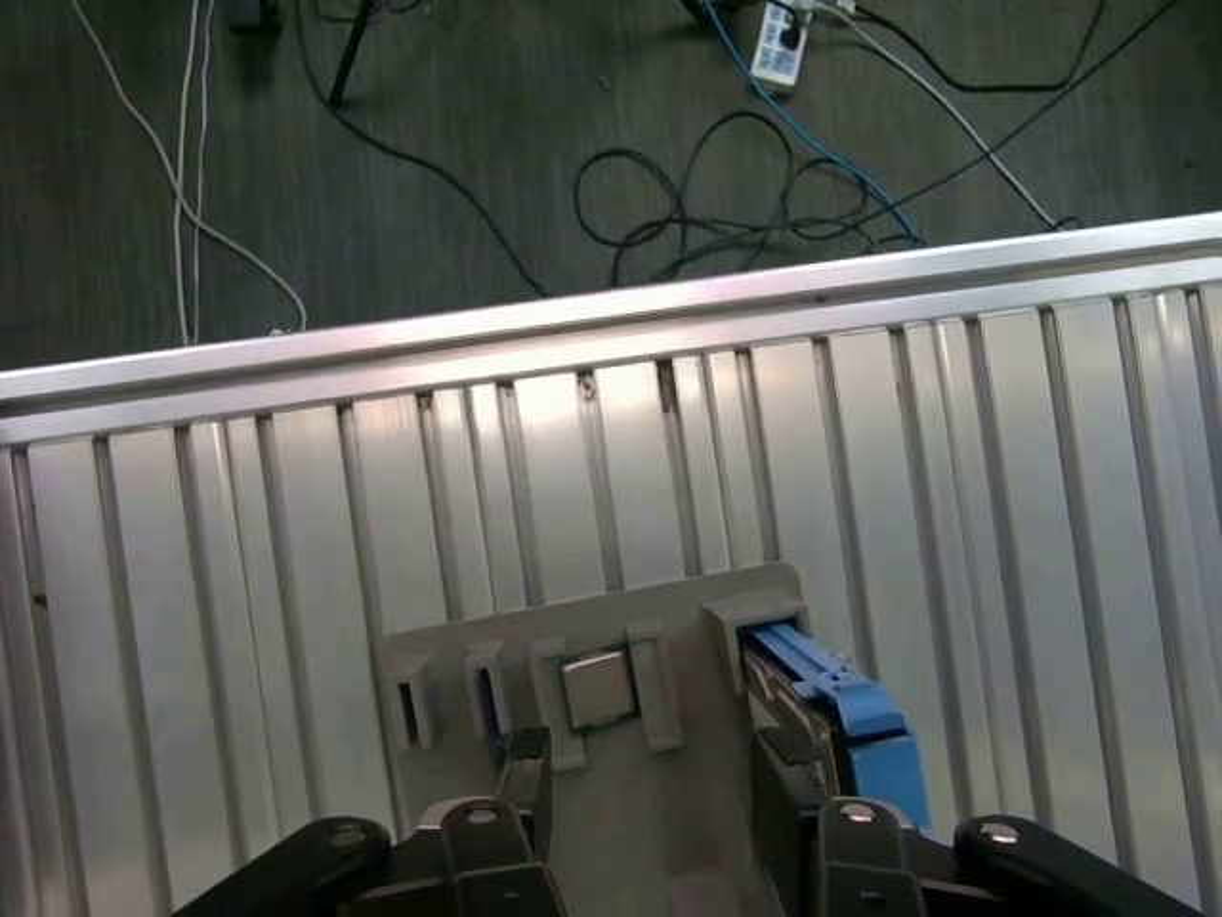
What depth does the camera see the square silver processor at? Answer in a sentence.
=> The image puts the square silver processor at a depth of 357 mm.
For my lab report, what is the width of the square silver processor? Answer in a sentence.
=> For the square silver processor, the width is 31 mm.
